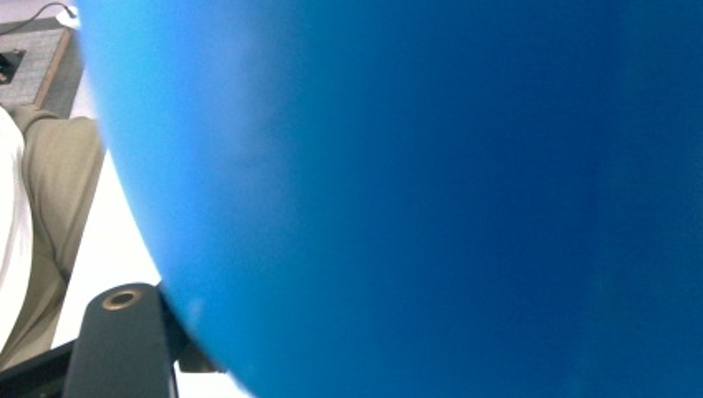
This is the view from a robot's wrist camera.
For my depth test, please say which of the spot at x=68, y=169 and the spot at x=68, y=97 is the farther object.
the spot at x=68, y=97
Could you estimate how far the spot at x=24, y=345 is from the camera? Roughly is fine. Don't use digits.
twenty-seven centimetres
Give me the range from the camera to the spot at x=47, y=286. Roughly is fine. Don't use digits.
thirty-two centimetres
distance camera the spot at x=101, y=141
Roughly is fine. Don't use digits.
thirty-six centimetres
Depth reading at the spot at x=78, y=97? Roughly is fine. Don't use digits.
one hundred twenty-four centimetres
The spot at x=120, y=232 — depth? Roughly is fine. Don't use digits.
nineteen centimetres
